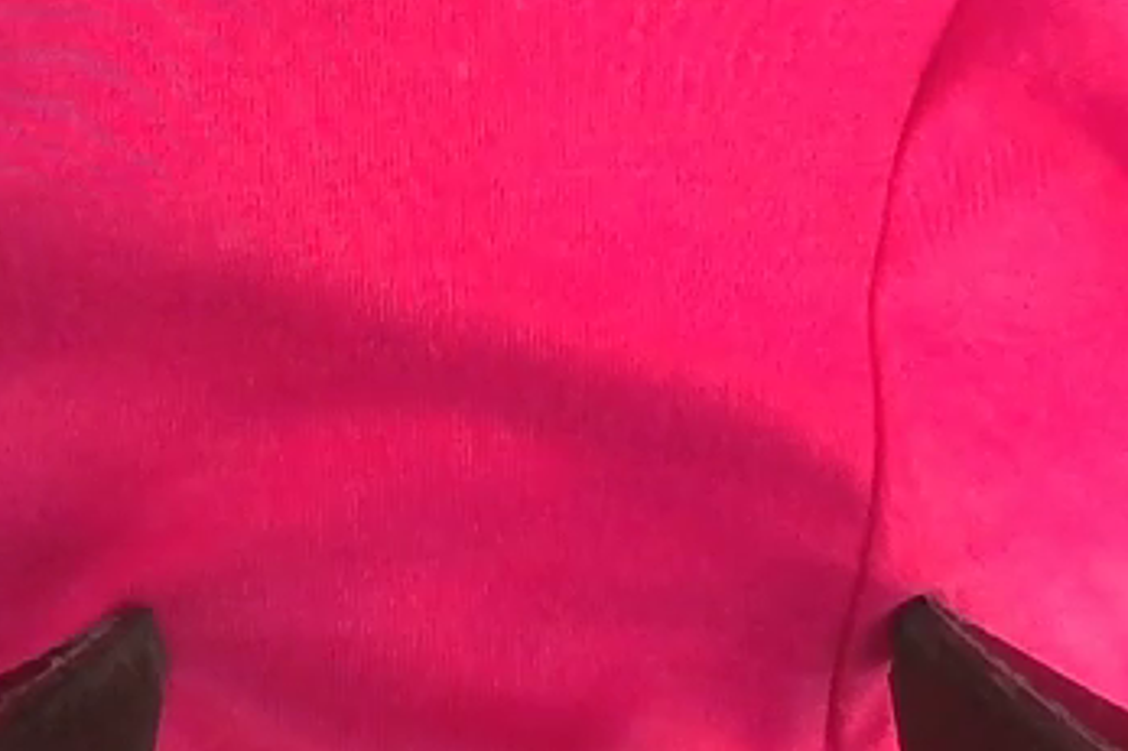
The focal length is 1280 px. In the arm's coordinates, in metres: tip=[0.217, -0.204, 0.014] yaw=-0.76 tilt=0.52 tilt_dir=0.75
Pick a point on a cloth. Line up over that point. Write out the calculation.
Cloth: pixel (518, 349)
Spot straight below the gripper: (521, 642)
Gap right in the picture ≈ 0.000 m
Gap up in the picture ≈ 0.036 m
Picture right, in the arm's axes = (cos(yaw), sin(yaw)) = (cos(-0.76), sin(-0.76)) = (0.725, -0.689)
Picture up, in the arm's axes = (-sin(yaw), cos(yaw)) = (0.689, 0.725)
Move = gap right * picture right + gap up * picture up = 0.000 * (0.725, -0.689) + 0.036 * (0.689, 0.725) = (0.025, 0.026) m
New position = tip + move = (0.217, -0.204) + (0.025, 0.026) = (0.242, -0.178) m
Length of the move = sqrt(0.025^2 + 0.026^2) = 0.036 m
Already lined up (within 0.02 m)? 0.036 >= 0.02, so no
